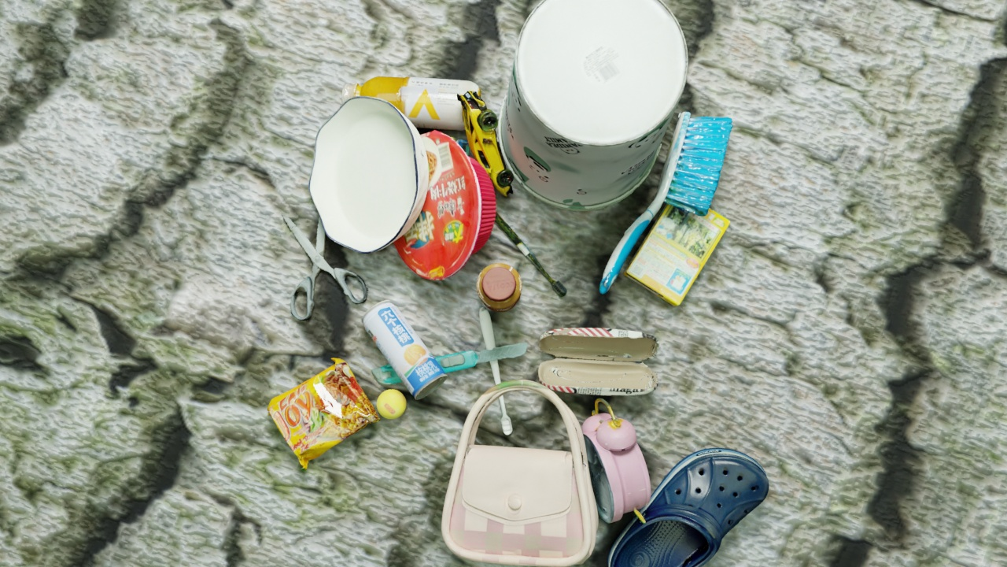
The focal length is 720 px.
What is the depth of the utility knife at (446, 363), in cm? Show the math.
Edge pixels: (375, 379), (526, 350)
Real size across the view ≈ 21.3 cm
Apparent size = √((526 − 375)² + (379 − 350)²) = 154 px
Depth = focal length × real size / apparent size = 720 × 21.3 / 154 = 99.6 cm
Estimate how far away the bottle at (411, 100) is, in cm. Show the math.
Edge pixels: (346, 85), (478, 94)
Real size across the view ≈ 18.4 cm
Apparent size = √((478 − 346)² + (94 − 85)²) = 132 px
Depth = focal length × real size / apparent size = 720 × 18.4 / 132 = 100.4 cm
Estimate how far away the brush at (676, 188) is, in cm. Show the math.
Edge pixels: (690, 114), (603, 294)
Real size across the view ≈ 26.4 cm
Apparent size = √((690 − 603)² + (294 − 114)²) = 200 px
Depth = focal length × real size / apparent size = 720 × 26.4 / 200 = 95.0 cm
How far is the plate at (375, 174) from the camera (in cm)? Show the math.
Edge pixels: (368, 97), (368, 253)
Real size across the view ≈ 20.8 cm
Apparent size = 253 − 97 = 156 px
Depth = focal length × real size / apparent size = 720 × 20.8 / 156 = 96.0 cm
